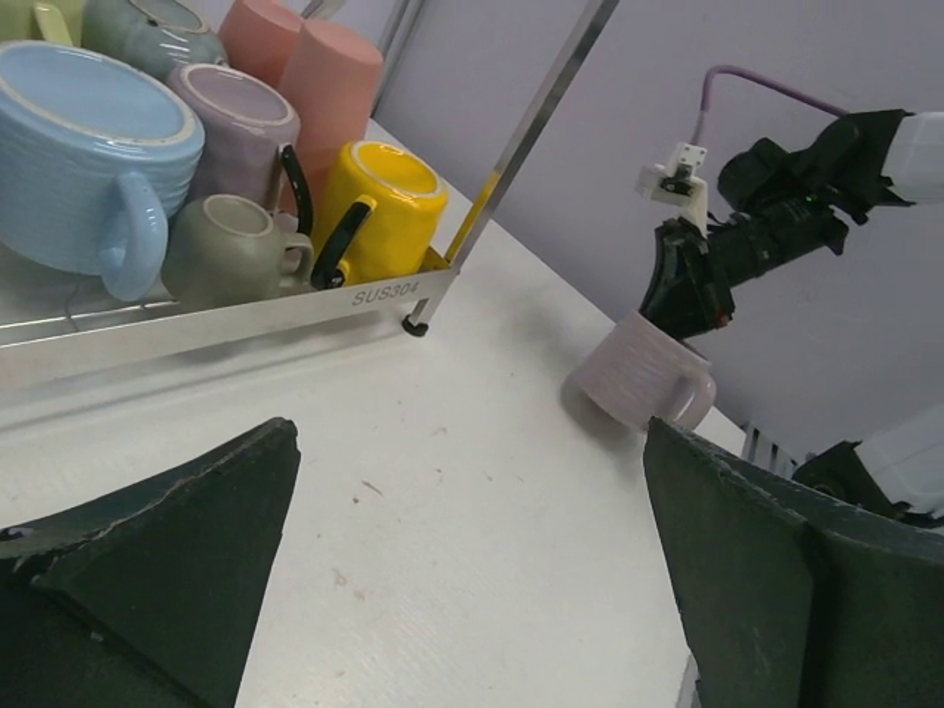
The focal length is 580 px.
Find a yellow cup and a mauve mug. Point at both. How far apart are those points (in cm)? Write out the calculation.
Yellow cup: pixel (381, 207), depth ≈ 38.0 cm
Mauve mug: pixel (640, 375), depth ≈ 51.3 cm
Difference across the image ≈ 23.8 cm
Depth difference = 51.3 − 38.0 = 13.3 cm
Distance = √(difference across the image² + depth difference²) = √(23.8² + 13.3²) = 27.3 cm
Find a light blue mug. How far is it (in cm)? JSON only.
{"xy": [99, 140], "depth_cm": 27.1}
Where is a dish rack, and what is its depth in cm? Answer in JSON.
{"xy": [83, 335], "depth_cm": 26.3}
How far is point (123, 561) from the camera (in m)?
0.076
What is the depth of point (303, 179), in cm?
38.2
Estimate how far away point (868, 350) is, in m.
0.669
